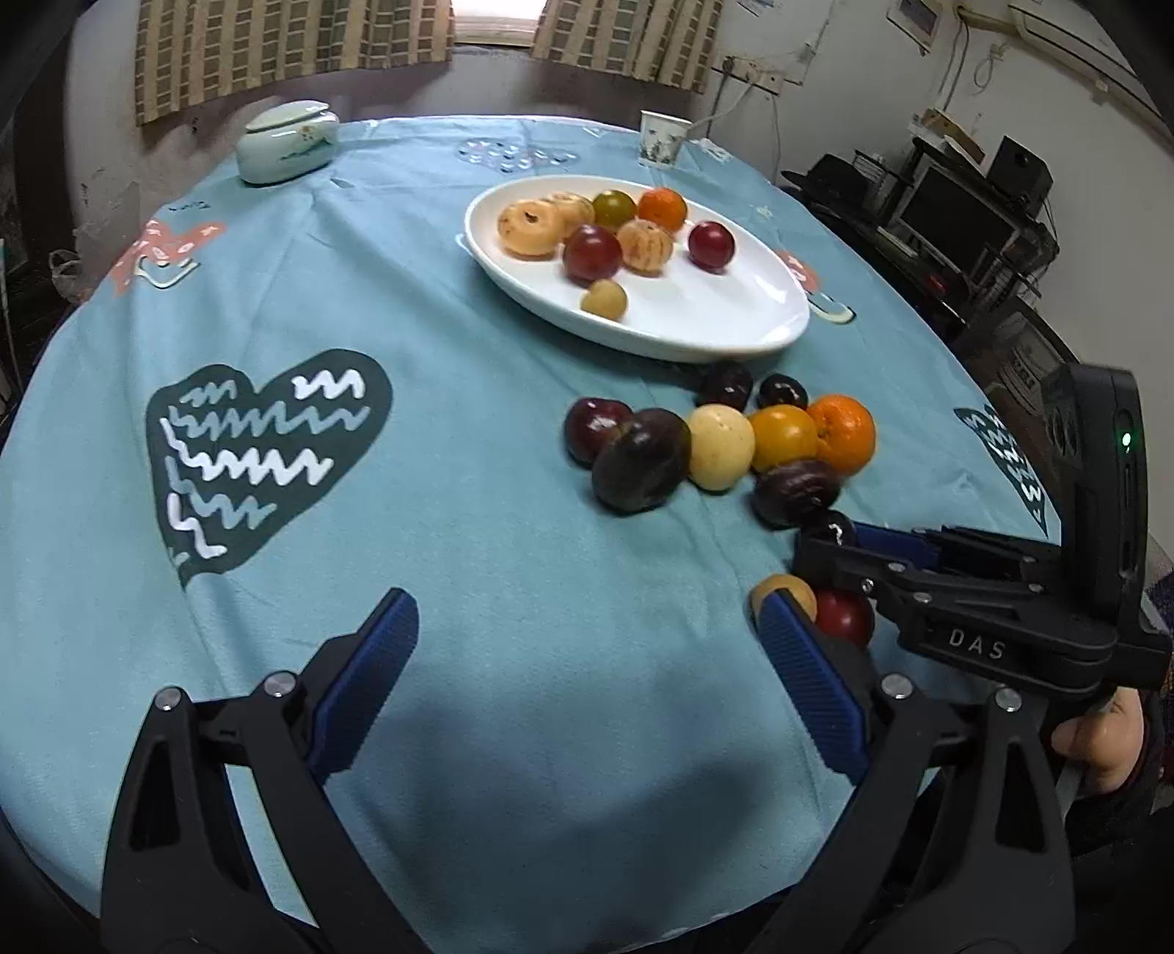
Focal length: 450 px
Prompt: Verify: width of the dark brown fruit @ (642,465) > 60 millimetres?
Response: No.

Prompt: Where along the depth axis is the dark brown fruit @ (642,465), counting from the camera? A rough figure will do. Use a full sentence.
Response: In camera coordinates, the dark brown fruit @ (642,465) has a depth of 17 centimetres.

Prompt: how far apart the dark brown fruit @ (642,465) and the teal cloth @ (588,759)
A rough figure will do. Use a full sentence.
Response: The 3D distance between the dark brown fruit @ (642,465) and the teal cloth @ (588,759) comes to 11 centimetres.

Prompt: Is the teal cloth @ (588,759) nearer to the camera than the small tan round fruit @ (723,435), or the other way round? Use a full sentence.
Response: Between the small tan round fruit @ (723,435) and the teal cloth @ (588,759), the lens is nearest to the teal cloth.

